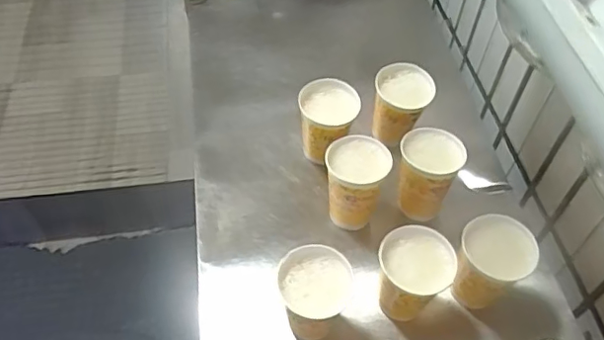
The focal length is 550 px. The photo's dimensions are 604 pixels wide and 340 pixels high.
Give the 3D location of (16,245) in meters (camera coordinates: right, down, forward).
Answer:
(-0.756, 0.200, 1.455)

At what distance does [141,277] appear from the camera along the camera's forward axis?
1.45 metres

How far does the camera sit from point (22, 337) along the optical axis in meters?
1.38

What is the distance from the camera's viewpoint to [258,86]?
85.0 cm

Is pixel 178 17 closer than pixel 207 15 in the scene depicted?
No

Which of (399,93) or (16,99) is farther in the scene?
(16,99)

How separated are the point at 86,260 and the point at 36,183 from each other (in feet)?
0.86

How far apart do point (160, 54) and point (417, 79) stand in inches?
45.11

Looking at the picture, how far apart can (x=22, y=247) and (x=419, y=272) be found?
49.40 inches

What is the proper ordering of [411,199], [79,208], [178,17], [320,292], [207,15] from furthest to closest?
[178,17]
[79,208]
[207,15]
[411,199]
[320,292]

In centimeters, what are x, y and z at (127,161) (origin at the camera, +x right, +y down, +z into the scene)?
(-44.6, -2.2, 140.9)

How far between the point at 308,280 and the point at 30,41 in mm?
1478

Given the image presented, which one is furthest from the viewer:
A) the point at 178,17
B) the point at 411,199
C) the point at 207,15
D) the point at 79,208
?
the point at 178,17

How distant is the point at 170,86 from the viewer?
1.61 metres

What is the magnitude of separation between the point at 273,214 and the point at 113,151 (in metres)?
0.86

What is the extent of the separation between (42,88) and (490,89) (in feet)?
4.09

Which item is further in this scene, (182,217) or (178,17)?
(178,17)

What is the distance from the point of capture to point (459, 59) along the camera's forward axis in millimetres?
1001

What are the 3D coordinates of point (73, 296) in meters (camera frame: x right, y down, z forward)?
(-0.590, 0.325, 1.420)

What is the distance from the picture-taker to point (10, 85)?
1538mm

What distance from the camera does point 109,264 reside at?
148.6 centimetres

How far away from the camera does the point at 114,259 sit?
58.97 inches

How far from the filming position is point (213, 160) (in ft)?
2.46
